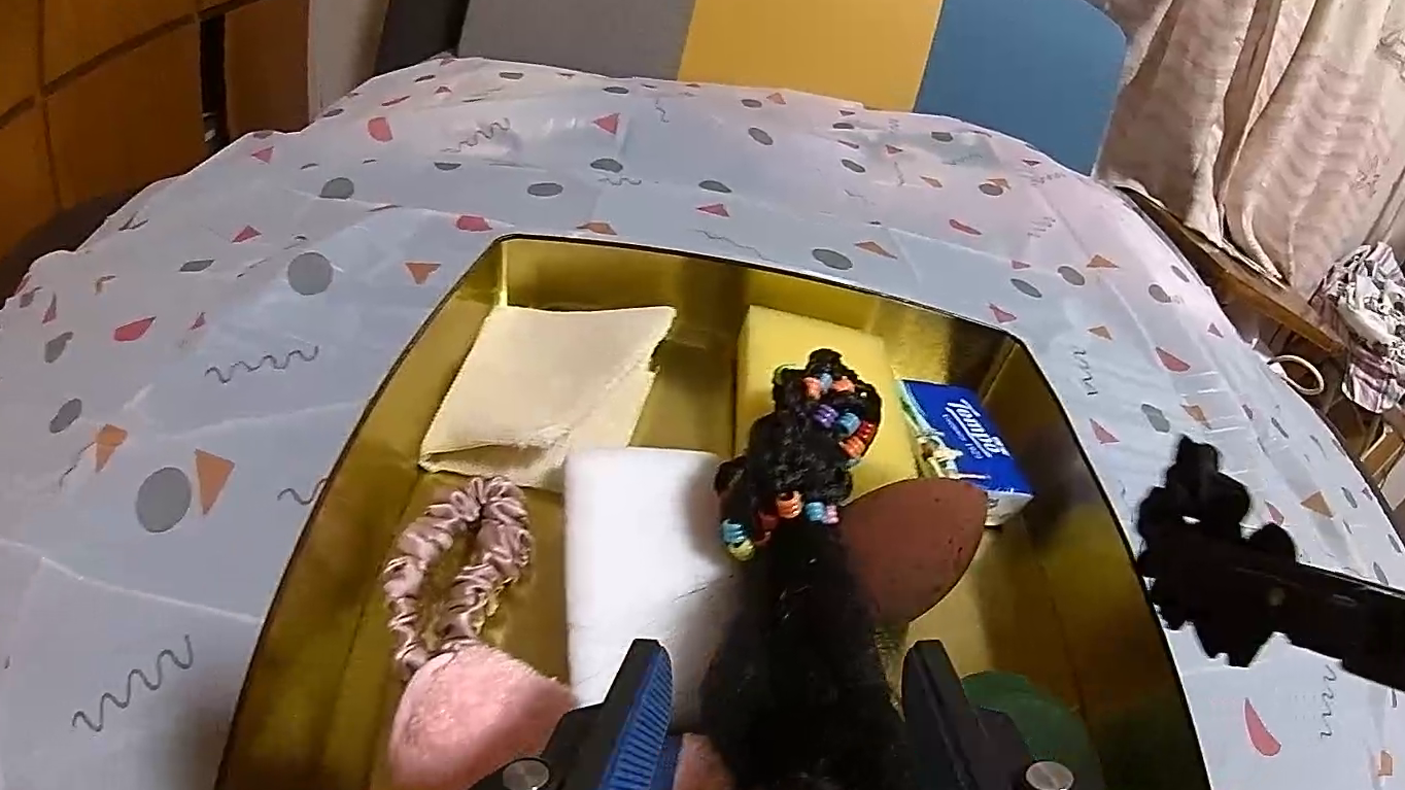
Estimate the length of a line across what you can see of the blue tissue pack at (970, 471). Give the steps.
Real span: about 7.7 cm
Edge pixels: (920, 381), (999, 524)
Apparent span = sqrt((999 - 920)^2 + (524 - 381)^2) = 163 px
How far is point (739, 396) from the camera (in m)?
0.25
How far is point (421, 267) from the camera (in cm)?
31.2
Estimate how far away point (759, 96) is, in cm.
82.2
